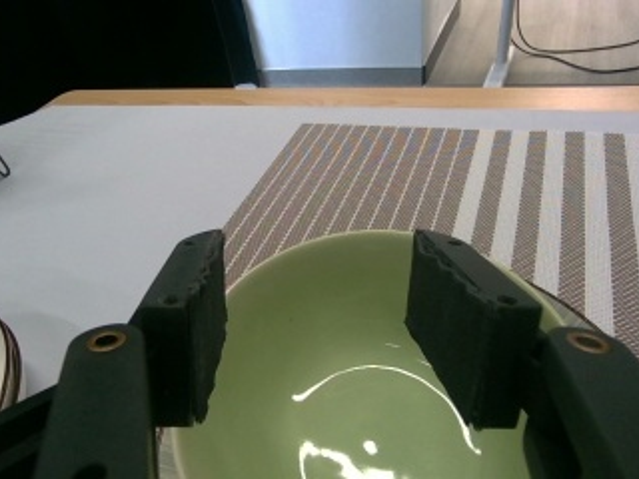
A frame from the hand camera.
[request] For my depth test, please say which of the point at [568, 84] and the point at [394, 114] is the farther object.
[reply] The point at [568, 84]
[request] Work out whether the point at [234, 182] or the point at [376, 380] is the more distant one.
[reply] The point at [234, 182]
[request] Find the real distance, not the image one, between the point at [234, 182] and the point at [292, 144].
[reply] 64 mm
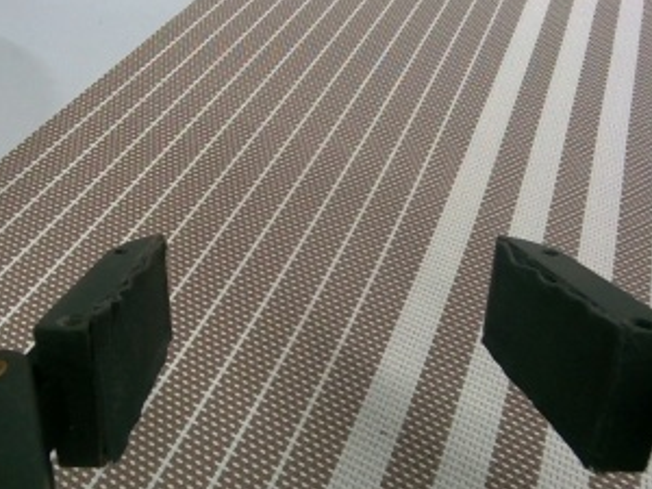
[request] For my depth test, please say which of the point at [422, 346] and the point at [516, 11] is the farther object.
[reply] The point at [516, 11]
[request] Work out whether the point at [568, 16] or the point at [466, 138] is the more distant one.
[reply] The point at [568, 16]
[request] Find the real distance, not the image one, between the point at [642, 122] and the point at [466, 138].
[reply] 79 mm
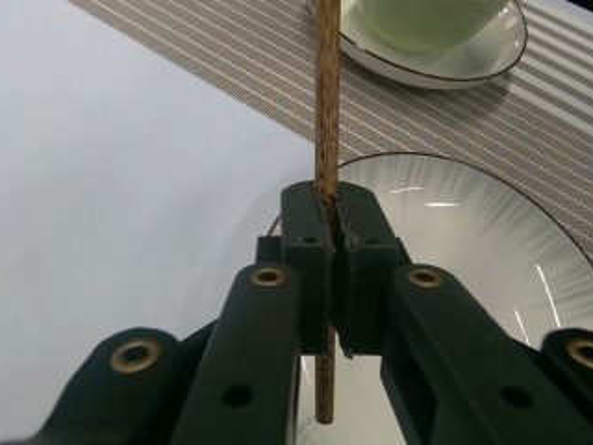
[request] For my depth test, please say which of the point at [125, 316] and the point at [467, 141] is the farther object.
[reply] The point at [467, 141]
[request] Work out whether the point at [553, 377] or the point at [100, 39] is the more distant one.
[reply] The point at [100, 39]
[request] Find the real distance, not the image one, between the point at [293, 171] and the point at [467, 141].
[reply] 133 mm
